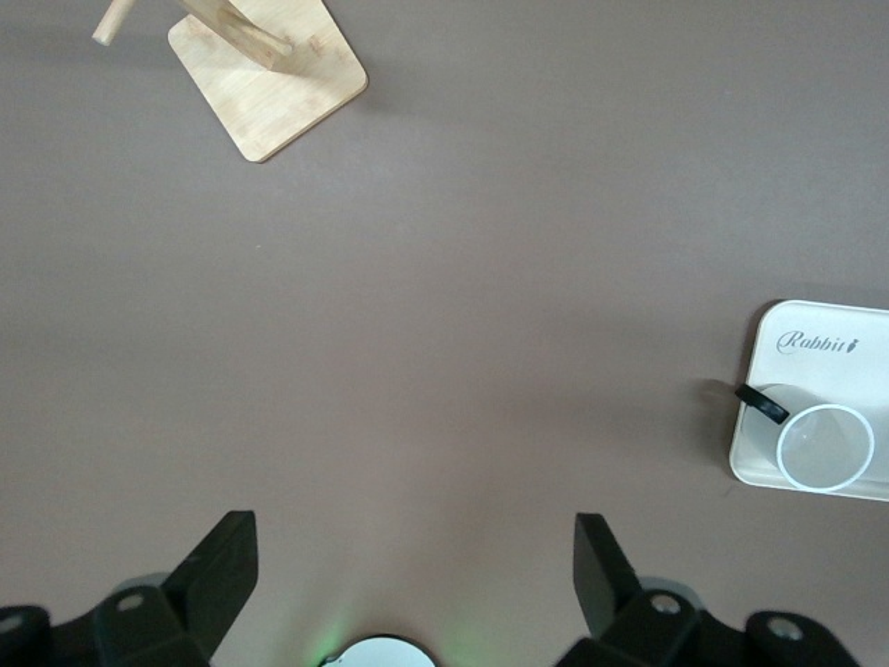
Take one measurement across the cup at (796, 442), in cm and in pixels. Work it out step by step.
Real size ≈ 8.7 cm
Edges: (783, 475), (815, 396)
Size in pixels = √((815 - 783)² + (475 - 396)²) = 85 px
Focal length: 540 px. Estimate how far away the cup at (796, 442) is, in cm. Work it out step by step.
Depth = focal length · real size / size in pixels = 540 · 8.7 / 85 = 55.3 cm
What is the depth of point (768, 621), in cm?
9.8
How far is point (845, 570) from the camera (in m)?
0.655
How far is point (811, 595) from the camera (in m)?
0.662
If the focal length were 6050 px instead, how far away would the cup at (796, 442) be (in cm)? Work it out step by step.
Depth = focal length · real size / size in pixels = 6050 · 8.7 / 85 = 619.2 cm
